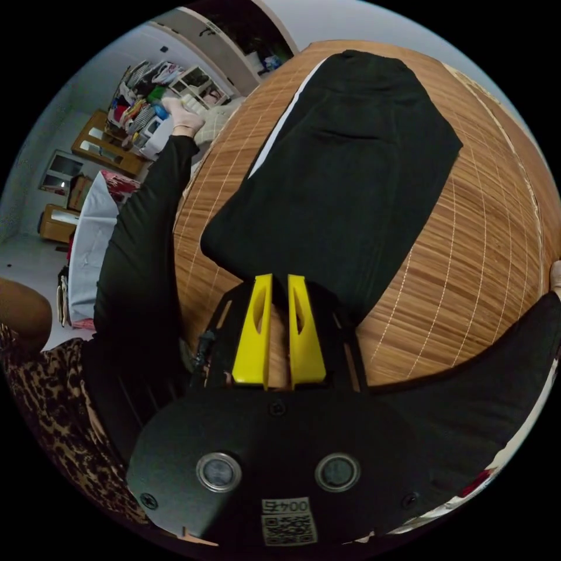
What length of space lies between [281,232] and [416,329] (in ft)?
0.707

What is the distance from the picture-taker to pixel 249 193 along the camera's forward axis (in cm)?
22.0

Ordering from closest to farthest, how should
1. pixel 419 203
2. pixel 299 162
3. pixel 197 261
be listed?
1. pixel 419 203
2. pixel 299 162
3. pixel 197 261

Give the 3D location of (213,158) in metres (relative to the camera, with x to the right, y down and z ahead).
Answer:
(-0.175, -0.319, 0.317)

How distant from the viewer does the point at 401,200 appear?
160 mm

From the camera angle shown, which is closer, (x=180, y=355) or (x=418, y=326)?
(x=418, y=326)

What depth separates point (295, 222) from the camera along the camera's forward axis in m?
0.198

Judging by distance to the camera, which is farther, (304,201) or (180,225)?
(180,225)

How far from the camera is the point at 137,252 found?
11.87 inches

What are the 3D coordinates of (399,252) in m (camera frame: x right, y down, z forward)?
(0.136, -0.039, 0.163)

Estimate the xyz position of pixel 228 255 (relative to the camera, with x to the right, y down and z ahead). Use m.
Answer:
(-0.077, -0.043, 0.219)

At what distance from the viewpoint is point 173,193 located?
0.376m

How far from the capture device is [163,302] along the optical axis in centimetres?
31.6

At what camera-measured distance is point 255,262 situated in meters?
0.207

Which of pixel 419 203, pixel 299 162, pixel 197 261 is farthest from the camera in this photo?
pixel 197 261

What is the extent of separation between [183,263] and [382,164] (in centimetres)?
41.1

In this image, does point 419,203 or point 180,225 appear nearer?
point 419,203

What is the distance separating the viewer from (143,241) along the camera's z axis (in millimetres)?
315

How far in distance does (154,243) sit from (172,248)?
5.1 cm

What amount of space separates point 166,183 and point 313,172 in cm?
46.1

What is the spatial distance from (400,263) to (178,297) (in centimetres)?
41.8

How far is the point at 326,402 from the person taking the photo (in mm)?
46

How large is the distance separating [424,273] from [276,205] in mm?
217
